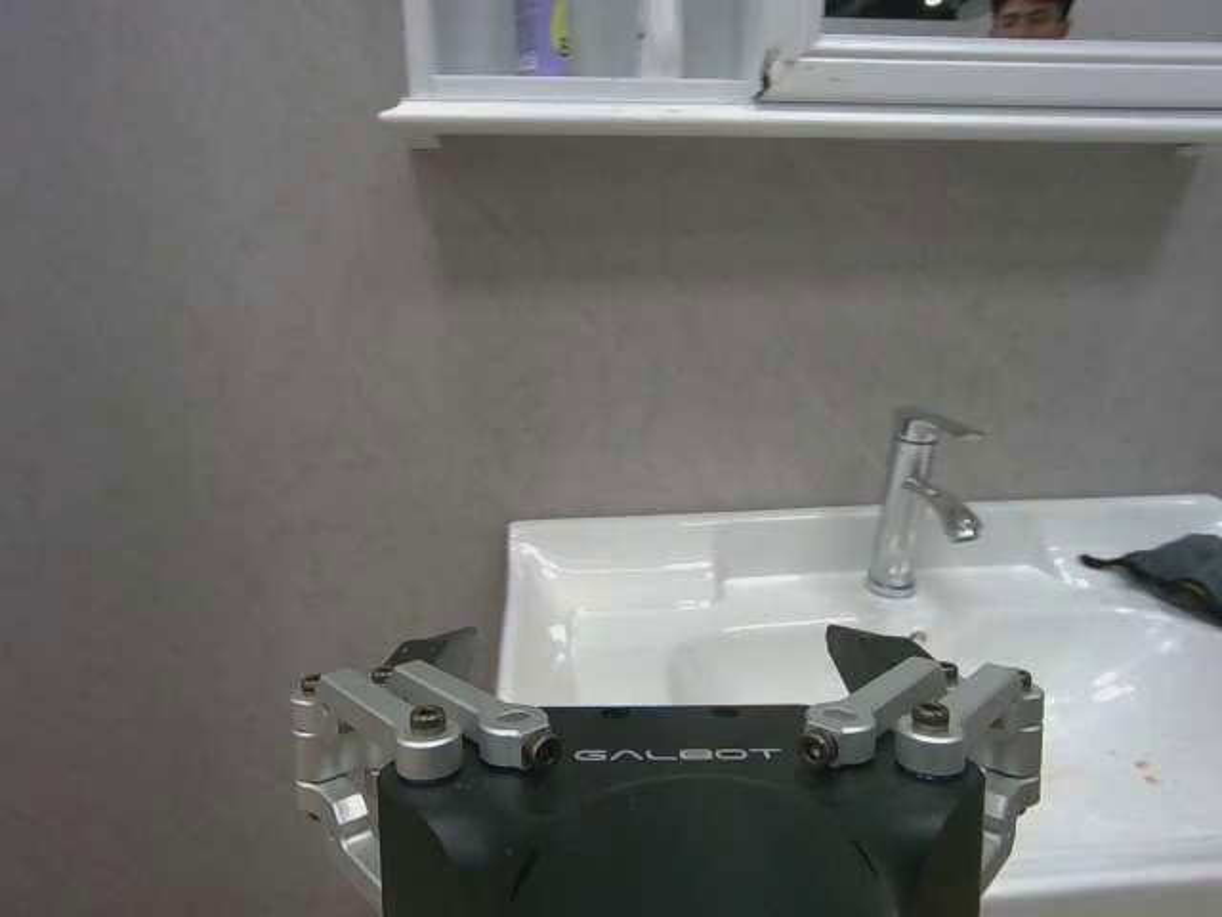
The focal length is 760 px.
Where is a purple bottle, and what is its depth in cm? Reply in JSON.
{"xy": [548, 42], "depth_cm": 60.3}
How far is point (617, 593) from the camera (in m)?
0.755
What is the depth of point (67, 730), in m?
0.813
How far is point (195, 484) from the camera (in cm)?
75.0
